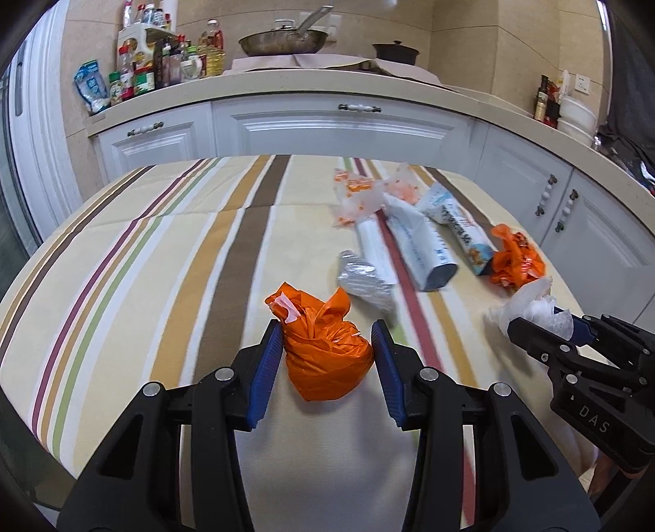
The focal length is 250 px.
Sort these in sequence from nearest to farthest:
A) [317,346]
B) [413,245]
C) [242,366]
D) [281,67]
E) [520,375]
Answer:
[242,366] → [317,346] → [520,375] → [413,245] → [281,67]

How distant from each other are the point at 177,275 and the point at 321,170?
279 mm

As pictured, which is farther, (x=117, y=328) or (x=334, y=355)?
(x=117, y=328)

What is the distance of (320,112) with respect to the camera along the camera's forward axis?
0.585 meters

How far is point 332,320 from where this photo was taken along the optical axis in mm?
114

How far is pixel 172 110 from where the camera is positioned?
47.4cm

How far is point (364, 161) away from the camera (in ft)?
1.420

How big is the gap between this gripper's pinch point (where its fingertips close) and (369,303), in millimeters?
60

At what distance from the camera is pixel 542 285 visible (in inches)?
4.95

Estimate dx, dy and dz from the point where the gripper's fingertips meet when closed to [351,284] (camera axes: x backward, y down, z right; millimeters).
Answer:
(-48, -20, 16)

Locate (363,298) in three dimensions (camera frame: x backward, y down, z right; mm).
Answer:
(-170, 23, 23)

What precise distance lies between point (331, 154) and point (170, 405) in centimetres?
70.5

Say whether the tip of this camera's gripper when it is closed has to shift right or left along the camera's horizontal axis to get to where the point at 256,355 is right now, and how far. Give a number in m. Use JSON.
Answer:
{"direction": "left", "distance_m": 0.027}

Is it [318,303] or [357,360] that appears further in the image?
[318,303]

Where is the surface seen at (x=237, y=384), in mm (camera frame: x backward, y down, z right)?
(-72, 39, -30)

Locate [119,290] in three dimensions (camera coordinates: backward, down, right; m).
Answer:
(-0.171, 0.024, -0.191)

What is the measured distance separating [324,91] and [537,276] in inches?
24.14

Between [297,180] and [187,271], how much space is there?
21.2 cm

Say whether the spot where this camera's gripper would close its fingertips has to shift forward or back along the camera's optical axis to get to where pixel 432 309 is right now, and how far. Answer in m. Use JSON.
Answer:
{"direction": "forward", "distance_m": 0.048}

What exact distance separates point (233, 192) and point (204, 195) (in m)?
0.043

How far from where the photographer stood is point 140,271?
0.625 feet

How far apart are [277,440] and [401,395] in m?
0.079

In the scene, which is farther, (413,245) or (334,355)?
(413,245)

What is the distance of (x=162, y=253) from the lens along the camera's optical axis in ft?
0.695

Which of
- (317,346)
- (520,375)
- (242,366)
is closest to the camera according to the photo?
(242,366)

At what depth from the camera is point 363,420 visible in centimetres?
11.7

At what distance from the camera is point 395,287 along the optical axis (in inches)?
7.67
